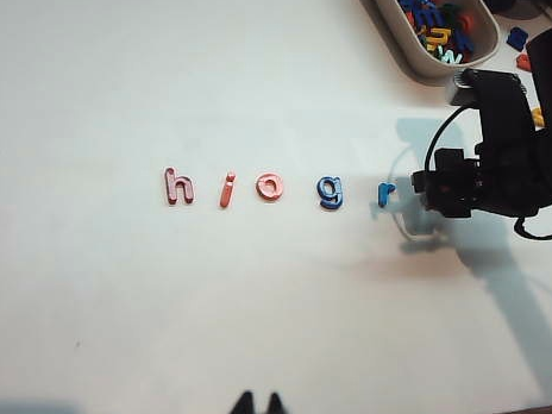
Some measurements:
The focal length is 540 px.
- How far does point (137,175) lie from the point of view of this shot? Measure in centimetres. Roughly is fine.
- 47 cm.
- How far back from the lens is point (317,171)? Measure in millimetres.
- 517 mm.
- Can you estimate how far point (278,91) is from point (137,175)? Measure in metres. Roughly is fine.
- 0.17 m.
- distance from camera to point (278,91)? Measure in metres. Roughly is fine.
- 0.55 m.
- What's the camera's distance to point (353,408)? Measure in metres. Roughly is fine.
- 0.43 m.
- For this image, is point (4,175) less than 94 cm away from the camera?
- Yes.
